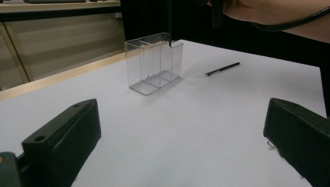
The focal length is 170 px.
front-most of the spot at pixel <68, 11>, the organizer at pixel <154, 65>: the organizer at pixel <154, 65>
the spot at pixel <99, 49> camera range: 169.1 centimetres
closer to viewer the spot at pixel <316, 92> vs the spot at pixel <106, 40>: the spot at pixel <316, 92>
the spot at pixel <190, 139> observed depth: 25.0 centimetres
